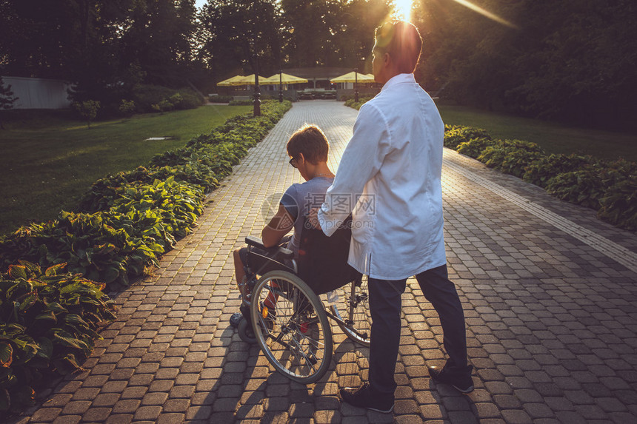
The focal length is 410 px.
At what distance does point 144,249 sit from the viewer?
4.39 meters

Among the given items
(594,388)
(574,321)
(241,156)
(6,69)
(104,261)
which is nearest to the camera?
(594,388)

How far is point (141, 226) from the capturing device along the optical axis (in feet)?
16.0

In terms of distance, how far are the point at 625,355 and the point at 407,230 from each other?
2184 mm

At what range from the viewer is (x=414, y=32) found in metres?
2.01

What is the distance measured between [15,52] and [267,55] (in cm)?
4710

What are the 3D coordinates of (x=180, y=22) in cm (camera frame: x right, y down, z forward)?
(-1923, -2640, 5691)

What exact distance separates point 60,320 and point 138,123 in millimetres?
21938

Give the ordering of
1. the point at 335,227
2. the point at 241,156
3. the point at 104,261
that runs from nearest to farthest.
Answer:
the point at 335,227, the point at 104,261, the point at 241,156

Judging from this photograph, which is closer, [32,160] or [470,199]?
[470,199]

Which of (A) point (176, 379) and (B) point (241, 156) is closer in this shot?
(A) point (176, 379)

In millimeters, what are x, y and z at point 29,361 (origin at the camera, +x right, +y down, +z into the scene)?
(-1890, 980, 2678)

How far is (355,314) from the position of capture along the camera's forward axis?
11.7ft

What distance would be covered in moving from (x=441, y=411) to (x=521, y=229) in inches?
154

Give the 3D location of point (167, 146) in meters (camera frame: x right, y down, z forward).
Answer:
(-5.04, -2.20, 13.66)

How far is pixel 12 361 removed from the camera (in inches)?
102

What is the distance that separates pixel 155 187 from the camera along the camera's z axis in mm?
6246

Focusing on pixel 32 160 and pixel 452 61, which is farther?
pixel 452 61

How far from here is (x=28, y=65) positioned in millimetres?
32531

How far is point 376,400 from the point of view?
2375 millimetres

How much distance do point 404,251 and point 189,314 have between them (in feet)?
7.53

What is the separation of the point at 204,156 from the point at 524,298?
7412 millimetres

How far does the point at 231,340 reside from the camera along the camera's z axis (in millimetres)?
3246
